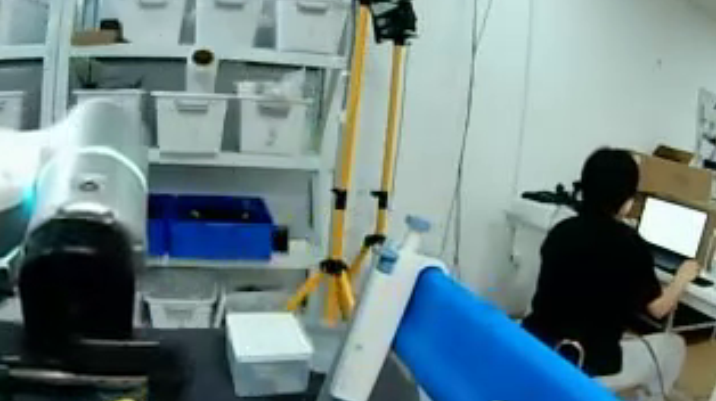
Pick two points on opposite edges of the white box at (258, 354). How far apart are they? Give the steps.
Actual size ≈ 11.1 cm
Edge pixels: (228, 357), (312, 350)
Size in the image = √((312 - 228)² + (357 - 350)²) = 84 px
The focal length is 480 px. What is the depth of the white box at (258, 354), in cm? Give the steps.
Distance from the camera = focal length × actual size / size in the image = 480 × 11.1 / 84 = 63.4 cm
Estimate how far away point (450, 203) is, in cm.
268.6
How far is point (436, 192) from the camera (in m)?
2.652
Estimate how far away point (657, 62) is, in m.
2.809
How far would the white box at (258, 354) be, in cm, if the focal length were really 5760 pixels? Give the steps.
Distance from the camera = focal length × actual size / size in the image = 5760 × 11.1 / 84 = 761.1 cm
